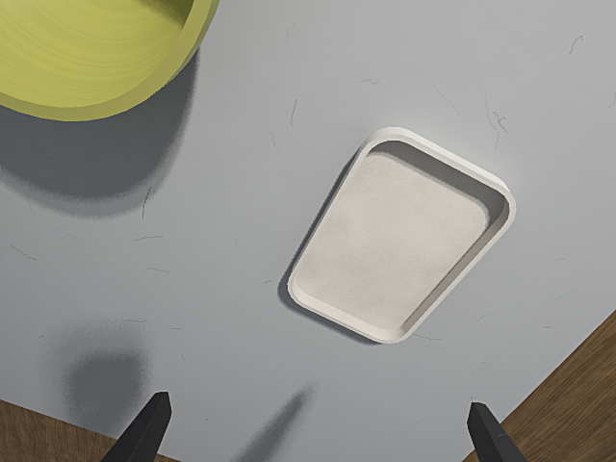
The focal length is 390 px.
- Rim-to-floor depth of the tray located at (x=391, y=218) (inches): 0.3
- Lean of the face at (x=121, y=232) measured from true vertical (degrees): 90
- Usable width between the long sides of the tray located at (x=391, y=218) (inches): 2.6
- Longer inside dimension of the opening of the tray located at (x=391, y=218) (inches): 3.9
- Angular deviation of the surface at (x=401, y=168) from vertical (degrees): 90
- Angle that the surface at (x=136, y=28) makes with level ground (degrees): 46
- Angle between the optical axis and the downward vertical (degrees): 32
